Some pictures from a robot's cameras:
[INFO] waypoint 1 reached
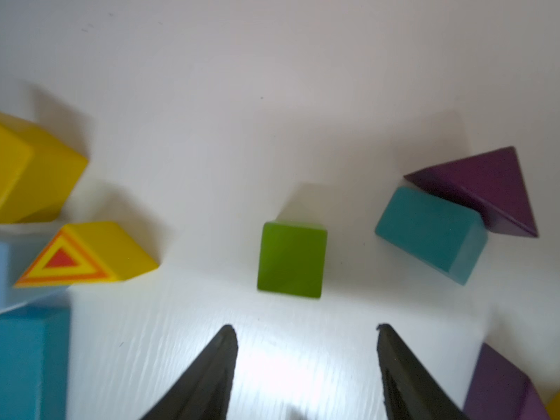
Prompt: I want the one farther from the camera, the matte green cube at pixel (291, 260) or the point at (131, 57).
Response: the point at (131, 57)

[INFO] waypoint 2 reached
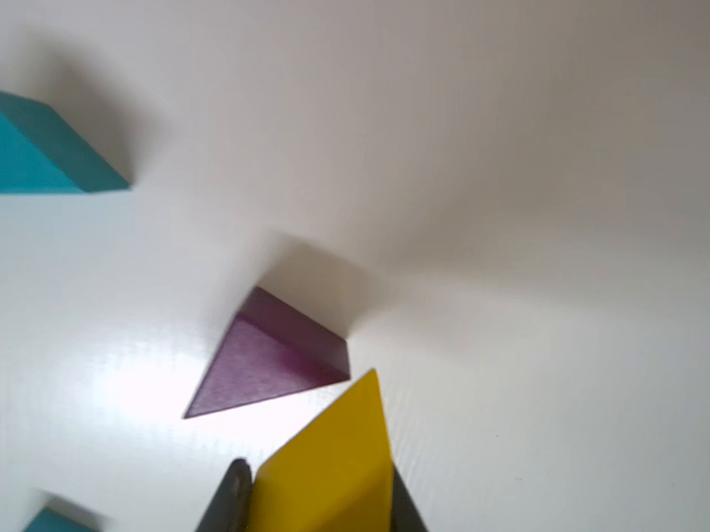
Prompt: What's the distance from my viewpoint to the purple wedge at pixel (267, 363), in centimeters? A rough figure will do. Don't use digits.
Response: eleven centimetres

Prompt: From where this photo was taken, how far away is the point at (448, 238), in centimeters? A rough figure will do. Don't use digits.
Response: fourteen centimetres

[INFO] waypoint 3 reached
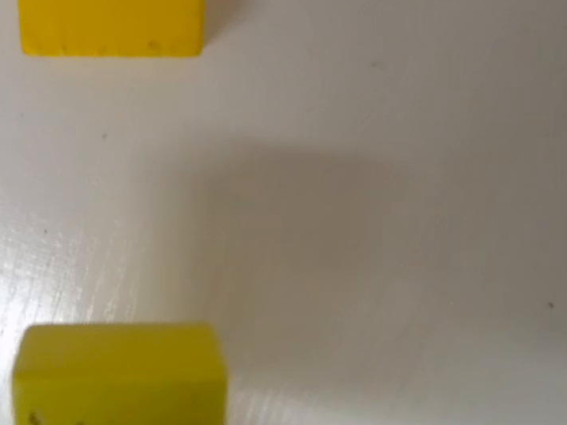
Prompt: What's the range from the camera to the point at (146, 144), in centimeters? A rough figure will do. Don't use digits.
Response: ten centimetres

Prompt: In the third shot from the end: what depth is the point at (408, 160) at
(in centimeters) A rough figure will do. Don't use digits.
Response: thirteen centimetres

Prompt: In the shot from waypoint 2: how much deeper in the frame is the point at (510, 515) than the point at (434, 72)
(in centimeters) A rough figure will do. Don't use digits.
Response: four centimetres

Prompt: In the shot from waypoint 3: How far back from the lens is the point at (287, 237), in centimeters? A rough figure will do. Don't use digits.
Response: eleven centimetres

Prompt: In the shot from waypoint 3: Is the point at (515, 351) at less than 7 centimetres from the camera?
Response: no

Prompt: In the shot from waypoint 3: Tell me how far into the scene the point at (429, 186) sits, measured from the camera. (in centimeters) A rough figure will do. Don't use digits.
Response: twelve centimetres

